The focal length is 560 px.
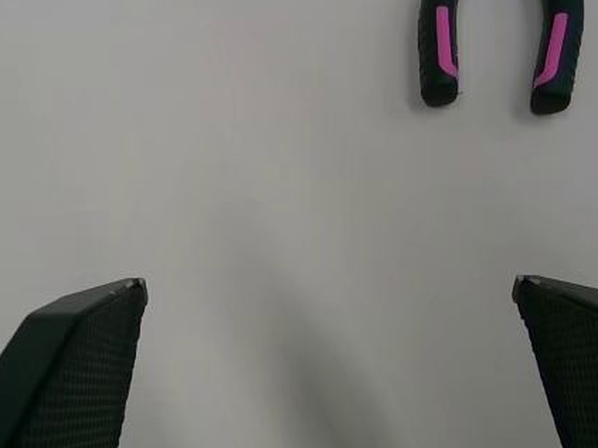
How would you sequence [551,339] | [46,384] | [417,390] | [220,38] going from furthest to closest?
[220,38]
[417,390]
[551,339]
[46,384]

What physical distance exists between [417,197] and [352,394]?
65 millimetres

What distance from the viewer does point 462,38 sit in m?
0.198

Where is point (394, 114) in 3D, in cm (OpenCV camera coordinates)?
(3.3, -3.7, 19.3)

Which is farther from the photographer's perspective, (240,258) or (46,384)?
(240,258)

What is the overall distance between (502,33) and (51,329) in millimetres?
183

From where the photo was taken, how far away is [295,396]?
16.4 centimetres

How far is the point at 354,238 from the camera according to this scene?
0.179 m

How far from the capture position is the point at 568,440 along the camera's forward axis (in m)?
0.083

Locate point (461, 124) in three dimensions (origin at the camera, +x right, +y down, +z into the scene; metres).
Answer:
(0.054, -0.033, 0.188)

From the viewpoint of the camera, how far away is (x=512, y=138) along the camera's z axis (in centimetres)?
18.3

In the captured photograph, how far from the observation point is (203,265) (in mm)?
182

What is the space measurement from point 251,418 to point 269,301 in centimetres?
3.6

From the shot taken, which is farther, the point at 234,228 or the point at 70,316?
the point at 234,228

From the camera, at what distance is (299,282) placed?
0.579 feet

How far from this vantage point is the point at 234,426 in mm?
163

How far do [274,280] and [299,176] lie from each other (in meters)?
0.037

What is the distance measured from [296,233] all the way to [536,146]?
8.2 cm

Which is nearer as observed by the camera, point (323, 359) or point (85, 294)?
point (85, 294)

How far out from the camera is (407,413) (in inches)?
6.19

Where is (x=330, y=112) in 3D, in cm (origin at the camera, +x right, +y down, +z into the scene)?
(1.1, -3.9, 19.7)

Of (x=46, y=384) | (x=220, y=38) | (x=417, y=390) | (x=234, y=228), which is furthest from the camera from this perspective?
(x=220, y=38)

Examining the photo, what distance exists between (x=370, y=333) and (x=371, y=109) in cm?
7.7
